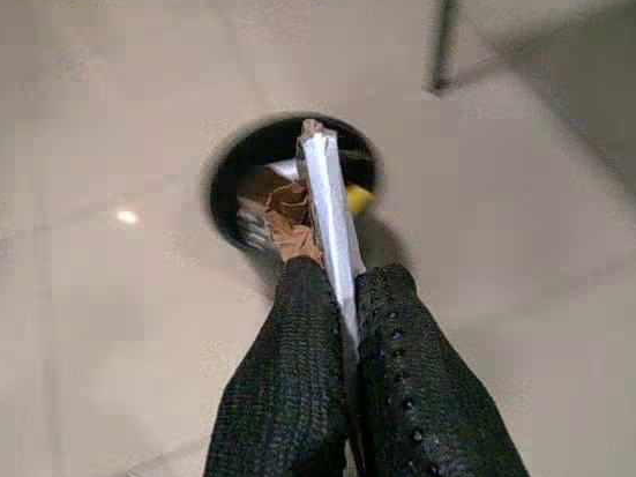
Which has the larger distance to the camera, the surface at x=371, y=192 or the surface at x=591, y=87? surface at x=591, y=87
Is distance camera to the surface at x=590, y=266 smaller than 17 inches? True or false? false
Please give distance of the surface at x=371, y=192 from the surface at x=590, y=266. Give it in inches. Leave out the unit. 17.0
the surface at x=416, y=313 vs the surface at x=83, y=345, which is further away surface at x=83, y=345
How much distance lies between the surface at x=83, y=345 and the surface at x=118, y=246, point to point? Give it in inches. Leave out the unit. 7.7
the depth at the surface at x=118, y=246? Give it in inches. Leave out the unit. 35.4
